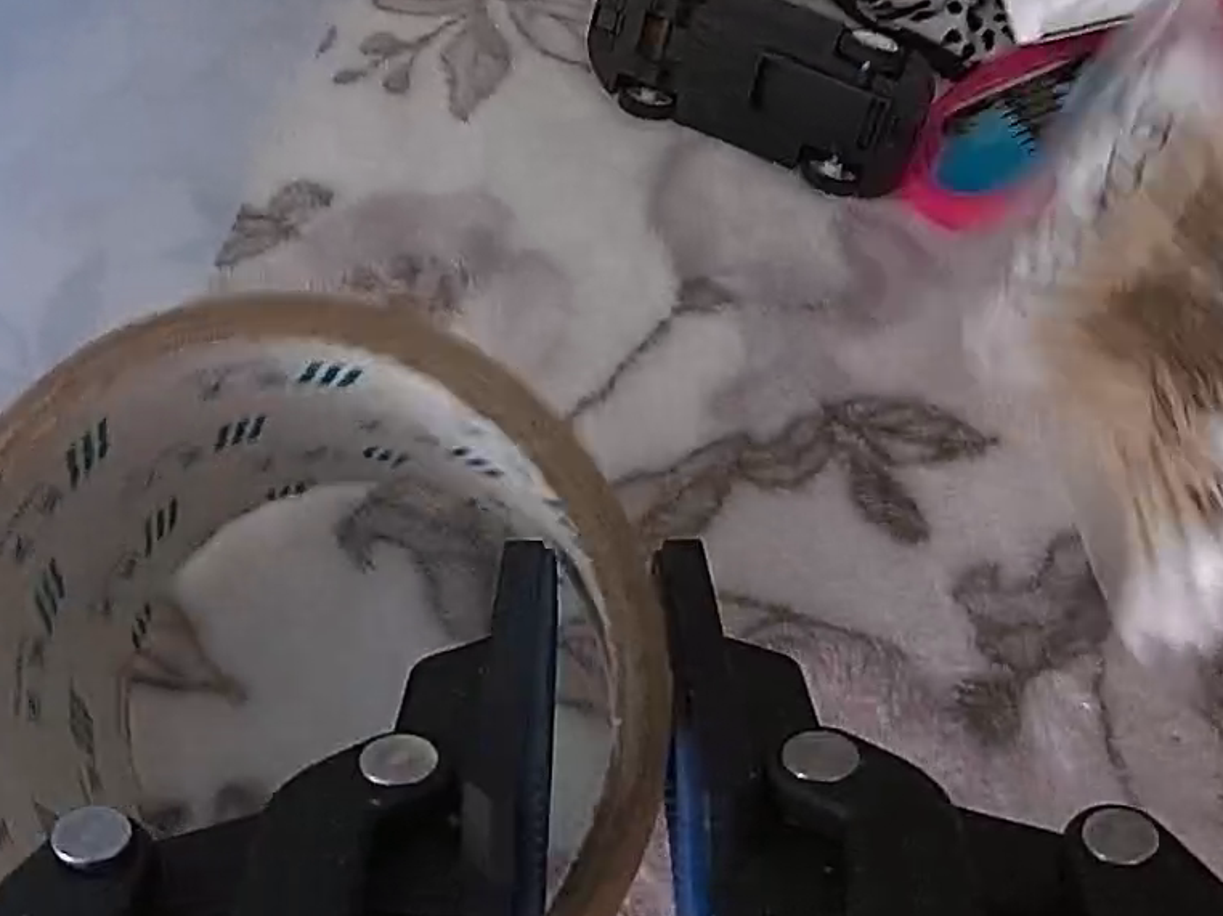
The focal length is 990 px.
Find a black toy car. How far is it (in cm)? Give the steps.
Location: (812, 93)
Edges: (592, 19), (917, 134)
Span in pixels = √((917 - 592)² + (134 - 19)²) = 345 px
Physical span ≈ 7.4 cm
Distance from the camera = focal length × physical span / span in pixels = 990 × 7.4 / 345 = 21.2 cm
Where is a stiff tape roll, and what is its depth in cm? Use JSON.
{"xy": [188, 419], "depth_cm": 12.5}
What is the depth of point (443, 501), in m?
0.161
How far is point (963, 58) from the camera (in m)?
0.217
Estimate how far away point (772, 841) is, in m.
0.073
